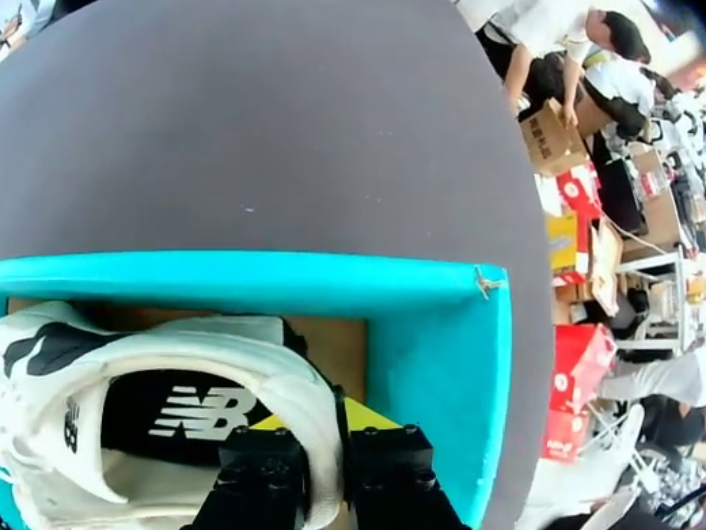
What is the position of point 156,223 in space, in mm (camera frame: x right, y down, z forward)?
(-151, -36, 184)

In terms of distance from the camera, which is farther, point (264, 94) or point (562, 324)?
point (562, 324)

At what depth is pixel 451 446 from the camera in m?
0.089

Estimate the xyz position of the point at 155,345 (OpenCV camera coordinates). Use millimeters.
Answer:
(-63, 25, 74)

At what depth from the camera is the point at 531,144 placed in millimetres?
1047

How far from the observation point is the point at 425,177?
9.90 inches

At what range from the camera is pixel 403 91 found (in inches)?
10.63

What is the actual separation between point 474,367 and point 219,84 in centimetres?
30.2

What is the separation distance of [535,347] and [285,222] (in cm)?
28.0

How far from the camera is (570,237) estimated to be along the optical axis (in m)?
0.882

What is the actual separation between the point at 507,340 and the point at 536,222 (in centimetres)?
27.9

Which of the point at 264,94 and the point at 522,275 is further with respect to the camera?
the point at 522,275

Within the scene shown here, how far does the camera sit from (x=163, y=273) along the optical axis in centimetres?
5.9

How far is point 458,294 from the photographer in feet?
0.278

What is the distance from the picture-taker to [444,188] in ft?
0.837

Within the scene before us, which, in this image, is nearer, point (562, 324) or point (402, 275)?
point (402, 275)

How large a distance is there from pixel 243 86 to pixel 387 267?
0.844 feet
